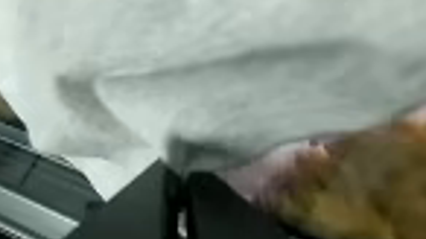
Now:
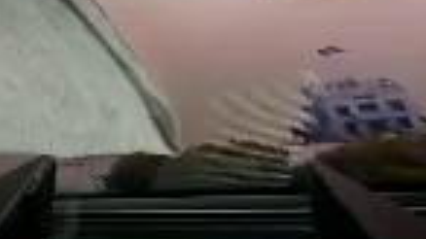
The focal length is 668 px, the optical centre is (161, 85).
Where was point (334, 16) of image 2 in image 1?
out of view
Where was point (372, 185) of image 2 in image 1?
on the gripper
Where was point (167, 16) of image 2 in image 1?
out of view
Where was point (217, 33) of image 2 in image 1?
out of view
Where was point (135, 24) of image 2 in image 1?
out of view
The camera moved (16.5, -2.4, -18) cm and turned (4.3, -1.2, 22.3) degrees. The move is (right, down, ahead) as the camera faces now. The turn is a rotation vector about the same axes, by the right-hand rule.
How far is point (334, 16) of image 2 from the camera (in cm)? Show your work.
Same point in image 1: out of view, so can't triangulate
Estimated depth ≈ 23.6 cm
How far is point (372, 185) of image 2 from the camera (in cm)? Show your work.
Same point in image 1: it moves with the camera, so can't triangulate
Estimated depth ≈ 29.5 cm
